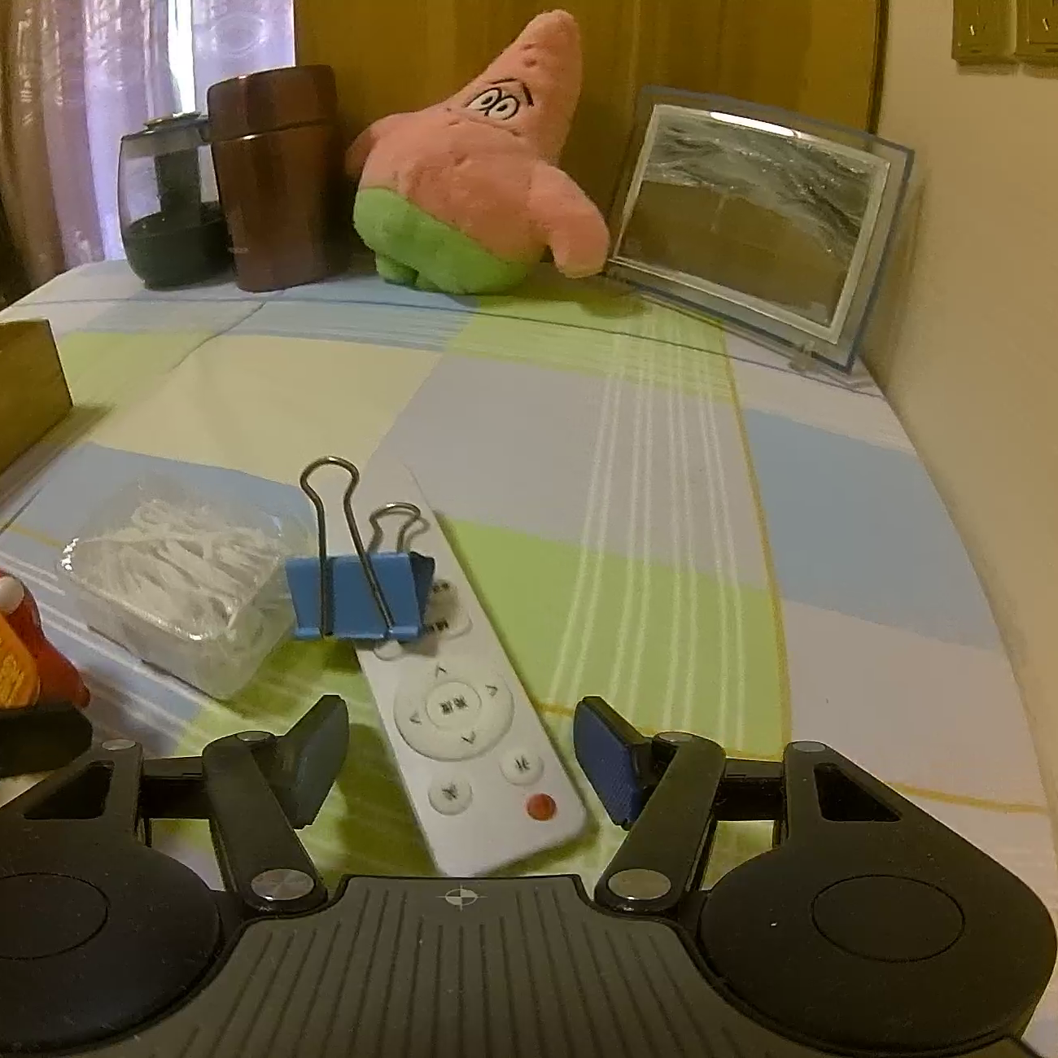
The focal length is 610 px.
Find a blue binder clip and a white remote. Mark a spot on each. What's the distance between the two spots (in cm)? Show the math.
Blue binder clip: at (373, 596), depth ~ 16.7 cm
White remote: at (491, 791), depth ~ 14.2 cm
Gap in the image plane ~ 5.6 cm
Depth gap = 16.7 - 14.2 = 2.5 cm
Distance = sqrt(gap in the image plane**2 + depth gap**2) = sqrt(5.6**2 + 2.5**2) = 6.1 cm
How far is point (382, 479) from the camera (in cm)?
24.7
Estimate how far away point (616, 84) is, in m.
0.36
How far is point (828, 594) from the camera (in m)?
0.20
